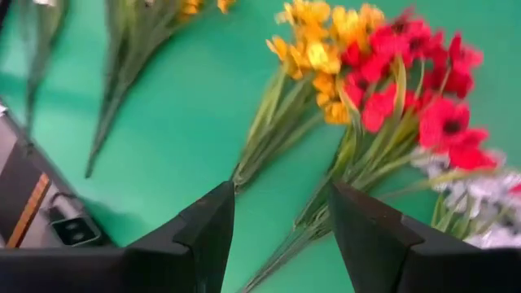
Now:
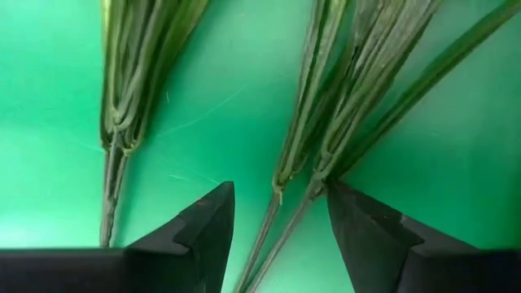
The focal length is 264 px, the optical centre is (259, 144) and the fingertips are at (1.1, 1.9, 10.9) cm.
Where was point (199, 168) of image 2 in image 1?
[262, 211]
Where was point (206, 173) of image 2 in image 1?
[263, 214]
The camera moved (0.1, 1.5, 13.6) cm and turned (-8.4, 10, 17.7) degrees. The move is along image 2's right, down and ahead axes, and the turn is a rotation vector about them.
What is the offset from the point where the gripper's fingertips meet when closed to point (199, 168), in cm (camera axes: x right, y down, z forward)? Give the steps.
Same point in image 1: (262, 211)
Lens distortion: small
Corrected for the turn = (262, 211) rotated by (8.4, -10, -17.7) degrees = (231, 175)
Parallax in x = 231 - 199 = 32 px
Pixels from centre = 231 - 259 = -28 px
Depth = (focal length · move right - pixels from centre · move ahead) / parallax = (264 · 0.1 - (-28) · 13.6) / 32 = (26.4 - (-380.8)) / 32 = 407.2 / 32 = 12.7 cm
Right of the camera = (x - centre x) · depth / focal length = (199 - 259) · 12.7 / 264 = -2.9 cm
Down from the camera = (y - centre y) · depth / focal length = (168 - 144) · 12.7 / 264 = 1.2 cm
Offset = (right, down, depth) - fingertips = (-2.9, 1.2, 12.7) - (1.1, 1.9, 10.9) = (-4.0, -0.7, 1.8) cm
If I closed now, would that point be between the fingertips? no
